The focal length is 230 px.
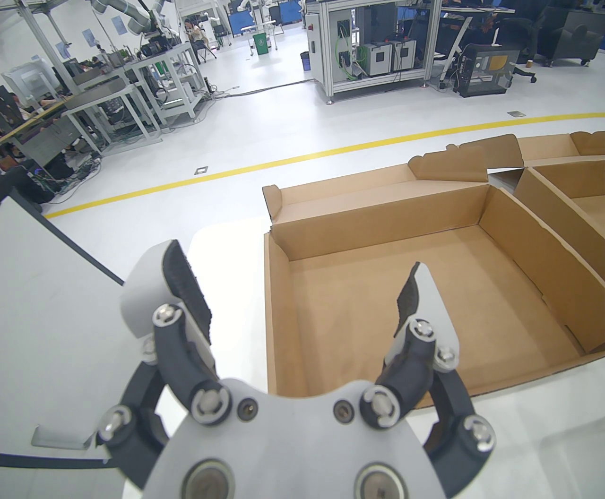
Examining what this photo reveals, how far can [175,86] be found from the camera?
301.4cm

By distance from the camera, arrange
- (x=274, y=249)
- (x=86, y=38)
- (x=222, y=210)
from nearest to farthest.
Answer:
1. (x=274, y=249)
2. (x=222, y=210)
3. (x=86, y=38)

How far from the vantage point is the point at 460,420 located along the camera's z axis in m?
0.063

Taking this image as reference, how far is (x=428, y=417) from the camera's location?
0.658 feet

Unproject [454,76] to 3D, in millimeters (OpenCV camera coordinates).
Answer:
(1838, -2022, 2418)

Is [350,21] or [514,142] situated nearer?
[514,142]

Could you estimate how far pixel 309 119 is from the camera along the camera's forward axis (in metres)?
2.465

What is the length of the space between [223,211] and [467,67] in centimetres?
284.9

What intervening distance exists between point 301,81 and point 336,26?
1.292 metres

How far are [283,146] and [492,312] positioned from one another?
2.236 m

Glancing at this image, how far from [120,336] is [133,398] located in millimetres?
579

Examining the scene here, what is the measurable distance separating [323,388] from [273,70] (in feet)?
16.954

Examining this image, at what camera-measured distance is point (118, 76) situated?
8.995ft

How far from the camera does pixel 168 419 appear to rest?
23.7cm

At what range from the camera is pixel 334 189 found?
0.526 meters

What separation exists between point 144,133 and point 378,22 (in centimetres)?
325.0

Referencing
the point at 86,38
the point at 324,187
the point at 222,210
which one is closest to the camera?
the point at 324,187

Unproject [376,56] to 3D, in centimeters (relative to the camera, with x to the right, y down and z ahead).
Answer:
(88.4, -210.1, 230.5)

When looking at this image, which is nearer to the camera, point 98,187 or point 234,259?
point 234,259

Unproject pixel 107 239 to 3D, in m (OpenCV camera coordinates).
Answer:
(-1.496, -0.100, 1.742)

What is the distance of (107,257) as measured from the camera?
5.248ft

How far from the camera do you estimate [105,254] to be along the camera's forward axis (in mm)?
1624
